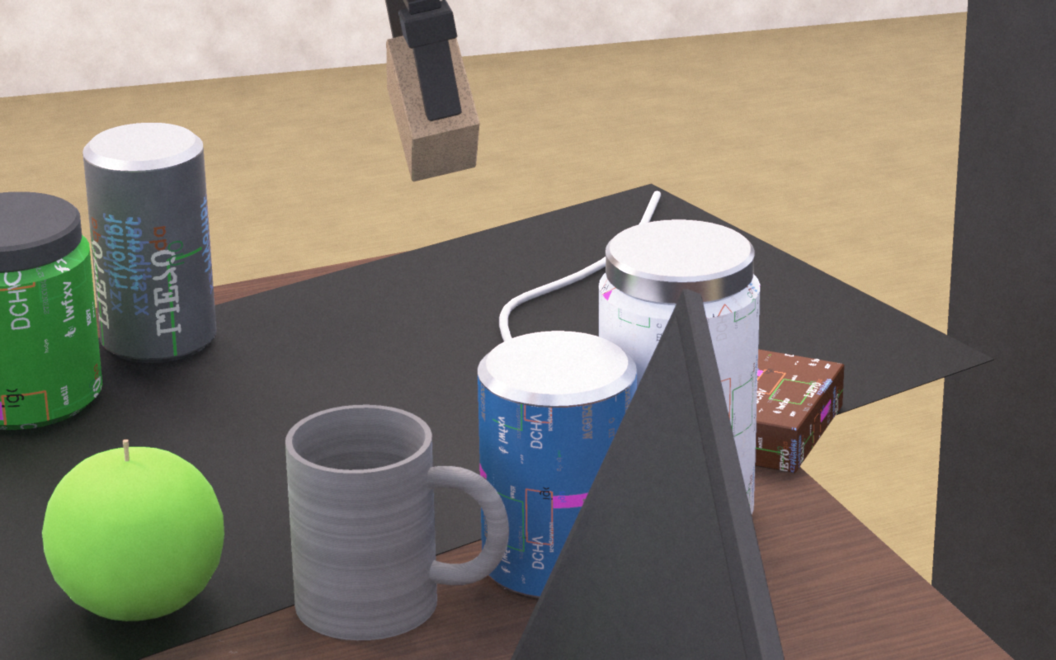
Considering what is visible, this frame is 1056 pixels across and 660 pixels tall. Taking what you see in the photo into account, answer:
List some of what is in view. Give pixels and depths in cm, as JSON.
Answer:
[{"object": "box", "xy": [421, 134], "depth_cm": 123.4}, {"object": "mug", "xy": [374, 521], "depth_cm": 117.0}]

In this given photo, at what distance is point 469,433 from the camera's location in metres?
1.38

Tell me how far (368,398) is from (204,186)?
0.497 feet

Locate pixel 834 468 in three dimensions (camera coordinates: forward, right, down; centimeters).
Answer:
(301.7, 35.6, 16.0)

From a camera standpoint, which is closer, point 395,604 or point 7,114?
point 395,604

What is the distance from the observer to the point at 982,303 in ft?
5.77

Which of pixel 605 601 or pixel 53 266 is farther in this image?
pixel 53 266

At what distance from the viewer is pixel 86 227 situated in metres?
3.69

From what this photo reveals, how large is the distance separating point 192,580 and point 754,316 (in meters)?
0.29

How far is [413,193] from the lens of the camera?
3787 mm

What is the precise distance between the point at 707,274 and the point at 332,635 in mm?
241

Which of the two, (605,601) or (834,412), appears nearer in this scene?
(605,601)

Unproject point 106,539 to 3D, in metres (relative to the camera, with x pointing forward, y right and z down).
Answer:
(1.169, -0.190, 0.094)

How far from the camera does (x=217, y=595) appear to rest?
1.23 metres

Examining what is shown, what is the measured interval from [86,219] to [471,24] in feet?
2.86

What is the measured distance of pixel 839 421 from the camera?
3.12 metres

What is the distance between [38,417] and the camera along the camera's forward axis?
138.3 centimetres

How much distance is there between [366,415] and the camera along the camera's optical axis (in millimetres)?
1217
